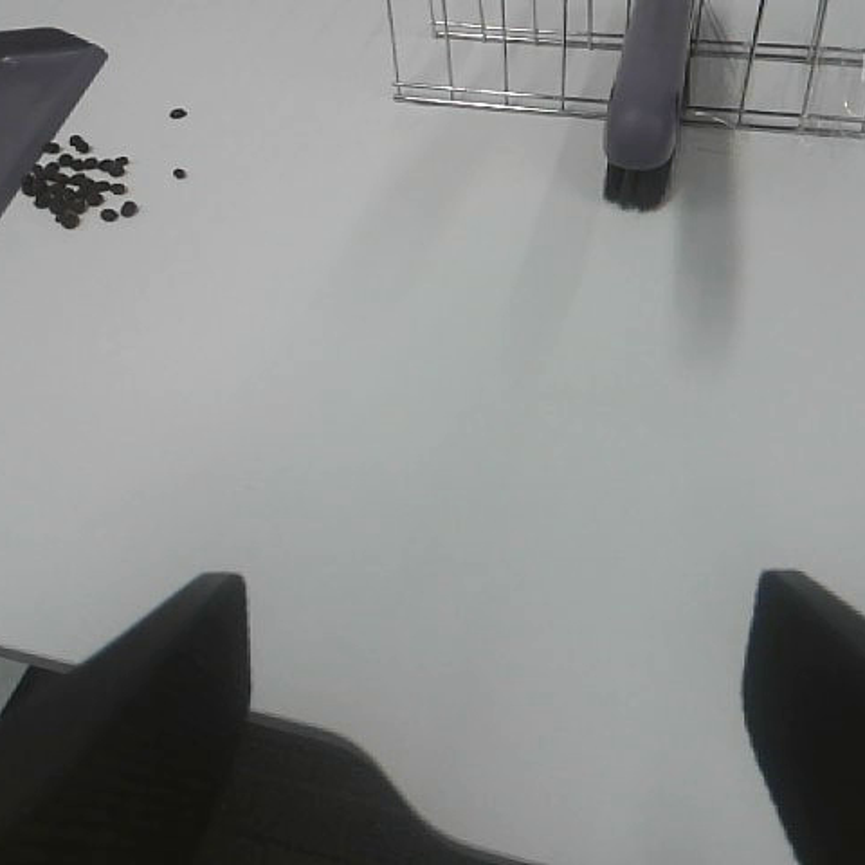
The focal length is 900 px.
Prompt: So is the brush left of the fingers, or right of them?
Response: Right

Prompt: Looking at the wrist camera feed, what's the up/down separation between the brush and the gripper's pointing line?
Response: 0.053 meters up

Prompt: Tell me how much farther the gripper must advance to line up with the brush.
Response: About 0.258 meters

